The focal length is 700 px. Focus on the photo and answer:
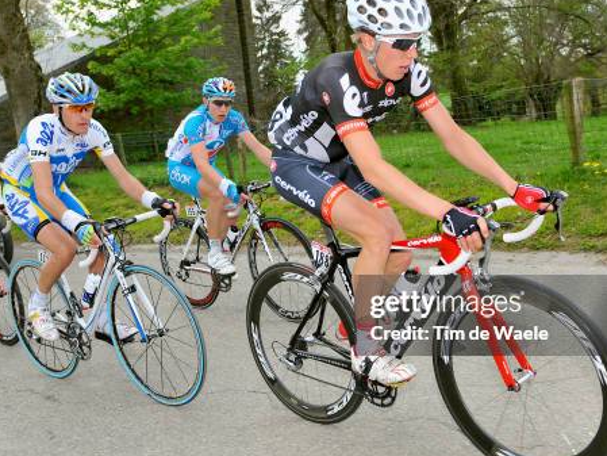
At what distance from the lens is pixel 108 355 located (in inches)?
212

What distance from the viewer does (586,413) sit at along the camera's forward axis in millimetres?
2834

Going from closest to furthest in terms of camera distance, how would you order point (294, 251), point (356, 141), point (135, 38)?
point (356, 141) → point (294, 251) → point (135, 38)

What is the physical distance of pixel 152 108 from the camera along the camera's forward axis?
1149 inches

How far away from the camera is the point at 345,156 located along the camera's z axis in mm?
4027

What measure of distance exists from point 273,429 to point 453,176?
8.07m

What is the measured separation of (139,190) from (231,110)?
215 cm

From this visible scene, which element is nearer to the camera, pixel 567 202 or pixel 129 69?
pixel 567 202

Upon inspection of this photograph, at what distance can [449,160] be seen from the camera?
44.4 feet

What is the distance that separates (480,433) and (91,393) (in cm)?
265

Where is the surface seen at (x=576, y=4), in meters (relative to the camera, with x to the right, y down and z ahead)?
(12.49, -10.22, 32.34)

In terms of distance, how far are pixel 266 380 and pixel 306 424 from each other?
0.42 metres

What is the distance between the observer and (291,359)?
13.2 feet

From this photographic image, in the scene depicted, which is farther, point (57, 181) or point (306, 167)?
point (57, 181)

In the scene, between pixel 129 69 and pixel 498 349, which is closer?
pixel 498 349

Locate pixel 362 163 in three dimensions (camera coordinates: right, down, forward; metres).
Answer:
(0.28, -0.31, 3.31)

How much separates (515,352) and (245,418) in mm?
1657

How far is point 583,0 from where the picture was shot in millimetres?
32322

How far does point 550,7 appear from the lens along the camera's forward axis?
3114cm

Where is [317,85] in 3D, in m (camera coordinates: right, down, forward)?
(0.07, -0.72, 3.54)

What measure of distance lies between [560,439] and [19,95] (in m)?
14.4

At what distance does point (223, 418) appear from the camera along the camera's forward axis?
4025mm

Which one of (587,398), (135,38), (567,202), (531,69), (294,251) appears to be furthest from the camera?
(531,69)
